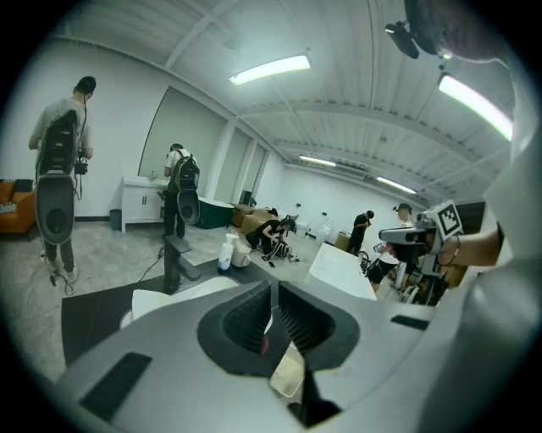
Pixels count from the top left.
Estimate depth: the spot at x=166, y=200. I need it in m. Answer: approx. 1.499 metres
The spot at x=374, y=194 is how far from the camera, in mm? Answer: approx. 3813 millimetres
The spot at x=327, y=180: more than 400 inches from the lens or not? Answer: no
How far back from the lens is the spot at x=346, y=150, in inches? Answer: approx. 117.0 inches
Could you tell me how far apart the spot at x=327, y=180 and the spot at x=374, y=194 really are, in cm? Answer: approx. 183.7 centimetres
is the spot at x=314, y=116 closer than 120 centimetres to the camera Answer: no
